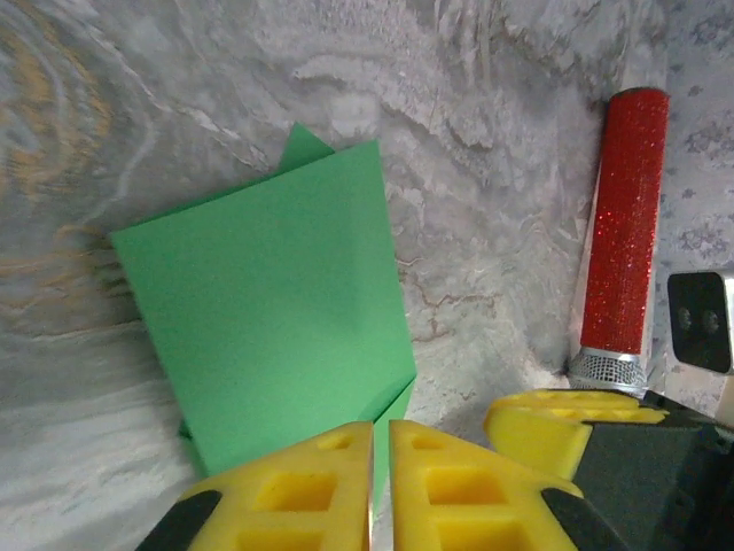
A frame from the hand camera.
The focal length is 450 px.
Tell me how far into the scene the red glittery cylinder at (622, 218) sits, measured from the camera.
1) 25 inches
2) 6 inches
3) 12 inches
4) 3 inches
3
Please tell me the depth of point (447, 253) as seen from the camera.
1) 4 inches
2) 5 inches
3) 8 inches
3
What's the camera depth reading for point (554, 308)?
1) 4 inches
2) 12 inches
3) 20 inches
4) 7 inches
2
By what amount is point (510, 349) deeper than point (446, 114)?
1) 5 inches
2) 10 inches
3) 3 inches
4) 1 inch
3
If I'm looking through this camera, how far away is point (341, 431)?
1) 3 inches
2) 2 inches
1
Of the two, point (607, 513) and point (596, 361), which is closest to the camera?
1) point (596, 361)
2) point (607, 513)
2
